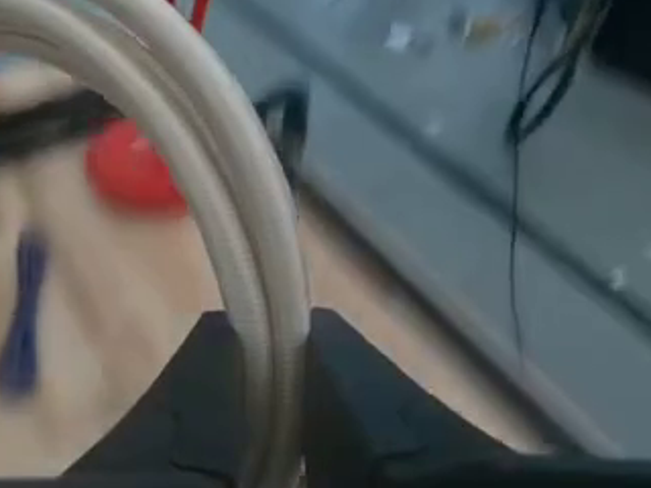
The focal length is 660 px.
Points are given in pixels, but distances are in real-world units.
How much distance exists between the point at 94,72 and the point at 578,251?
6.330 ft

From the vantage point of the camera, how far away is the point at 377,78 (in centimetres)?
238.2

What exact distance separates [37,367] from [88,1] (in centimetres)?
47.0

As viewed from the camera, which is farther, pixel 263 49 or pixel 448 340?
pixel 263 49

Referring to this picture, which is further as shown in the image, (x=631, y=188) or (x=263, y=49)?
(x=263, y=49)

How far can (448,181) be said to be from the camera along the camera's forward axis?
203.8 cm

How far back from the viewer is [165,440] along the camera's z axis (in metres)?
0.063

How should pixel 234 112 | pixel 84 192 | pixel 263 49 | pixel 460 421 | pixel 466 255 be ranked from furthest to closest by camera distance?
pixel 263 49 > pixel 466 255 > pixel 84 192 > pixel 234 112 > pixel 460 421

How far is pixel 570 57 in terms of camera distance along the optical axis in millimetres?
2167

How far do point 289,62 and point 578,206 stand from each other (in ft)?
3.497

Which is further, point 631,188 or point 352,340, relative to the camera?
point 631,188

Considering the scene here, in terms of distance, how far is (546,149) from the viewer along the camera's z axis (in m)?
2.197

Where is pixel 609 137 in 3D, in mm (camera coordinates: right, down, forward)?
(870, -339, 2273)

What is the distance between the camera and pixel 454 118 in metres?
2.261

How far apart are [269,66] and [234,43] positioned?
0.200m

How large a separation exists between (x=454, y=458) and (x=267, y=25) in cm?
266.8

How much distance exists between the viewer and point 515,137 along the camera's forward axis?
218.9cm

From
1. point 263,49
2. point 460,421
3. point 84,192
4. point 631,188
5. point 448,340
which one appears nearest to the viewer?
point 460,421

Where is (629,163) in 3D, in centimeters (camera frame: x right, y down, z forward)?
(89.4, -24.5, 219.1)

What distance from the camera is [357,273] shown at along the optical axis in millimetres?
616

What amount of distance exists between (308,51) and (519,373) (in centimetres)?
208.3

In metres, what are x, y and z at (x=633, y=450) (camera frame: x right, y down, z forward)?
(0.620, 0.425, 1.515)

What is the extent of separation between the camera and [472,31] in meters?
2.666
